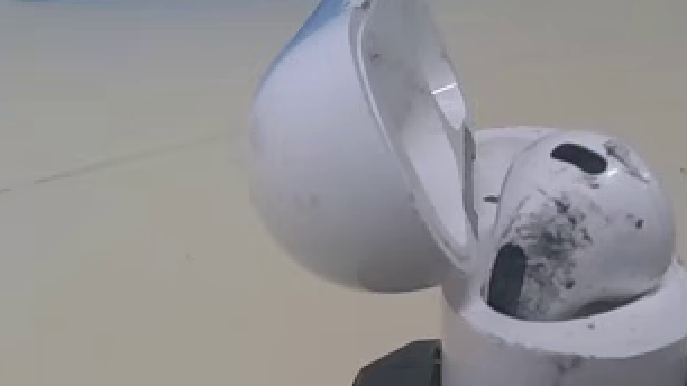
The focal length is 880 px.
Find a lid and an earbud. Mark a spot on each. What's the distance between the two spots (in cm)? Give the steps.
Lid: pixel (362, 144), depth: about 6.3 cm
Earbud: pixel (582, 241), depth: about 6.4 cm
Offset across the image: about 1.7 cm
Depth offset = 6.4 - 6.3 = 0.1 cm
Total distance = sqrt(offset across the image^2 + depth offset^2) = sqrt(1.7^2 + 0.1^2) = 1.7 cm
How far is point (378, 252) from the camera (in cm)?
6.6
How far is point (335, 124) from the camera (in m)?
0.063
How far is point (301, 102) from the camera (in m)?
0.064
